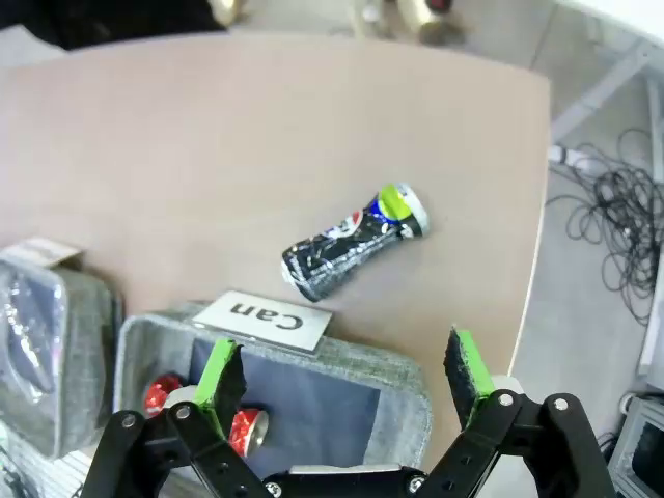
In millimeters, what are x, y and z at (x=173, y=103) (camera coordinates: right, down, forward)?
(-193, -186, 408)

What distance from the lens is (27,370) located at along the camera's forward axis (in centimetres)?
42.6

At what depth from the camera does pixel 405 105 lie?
1.199 feet

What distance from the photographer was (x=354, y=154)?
371mm

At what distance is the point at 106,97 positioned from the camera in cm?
42.7

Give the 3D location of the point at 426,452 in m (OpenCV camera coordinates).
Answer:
(0.097, 0.203, 0.345)

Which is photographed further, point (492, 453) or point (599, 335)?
point (599, 335)

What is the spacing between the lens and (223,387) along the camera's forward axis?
114mm

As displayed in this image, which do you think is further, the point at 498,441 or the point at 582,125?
the point at 582,125

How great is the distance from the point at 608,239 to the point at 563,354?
423 mm

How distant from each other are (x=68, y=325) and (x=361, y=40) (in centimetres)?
43.6

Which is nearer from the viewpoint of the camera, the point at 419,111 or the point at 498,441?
the point at 498,441

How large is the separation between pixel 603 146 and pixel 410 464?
4.345 feet

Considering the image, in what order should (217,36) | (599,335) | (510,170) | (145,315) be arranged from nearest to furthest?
(145,315), (510,170), (217,36), (599,335)

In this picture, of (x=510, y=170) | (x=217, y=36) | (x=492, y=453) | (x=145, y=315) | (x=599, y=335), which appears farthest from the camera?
(x=599, y=335)

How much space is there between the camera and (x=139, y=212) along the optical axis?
0.408m

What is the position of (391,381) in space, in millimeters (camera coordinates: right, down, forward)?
(45, 96, 277)

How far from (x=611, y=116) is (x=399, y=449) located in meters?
1.419

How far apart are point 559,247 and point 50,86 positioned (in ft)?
4.529

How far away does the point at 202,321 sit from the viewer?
0.314 meters

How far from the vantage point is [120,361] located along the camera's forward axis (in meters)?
0.307

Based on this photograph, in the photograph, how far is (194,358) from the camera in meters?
0.379

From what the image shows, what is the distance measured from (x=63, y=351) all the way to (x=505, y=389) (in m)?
0.389
